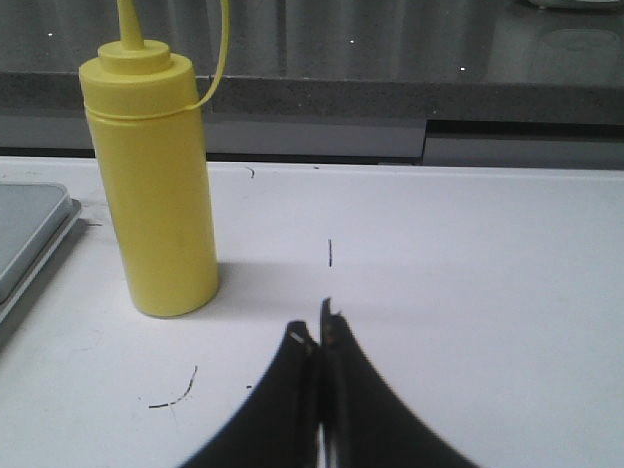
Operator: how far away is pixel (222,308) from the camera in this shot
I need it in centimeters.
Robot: 34.8 centimeters.
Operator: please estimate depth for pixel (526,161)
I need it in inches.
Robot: 21.5 inches.
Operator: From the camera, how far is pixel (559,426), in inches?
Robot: 10.9 inches.
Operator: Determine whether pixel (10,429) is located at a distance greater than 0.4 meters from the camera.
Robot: Nope.
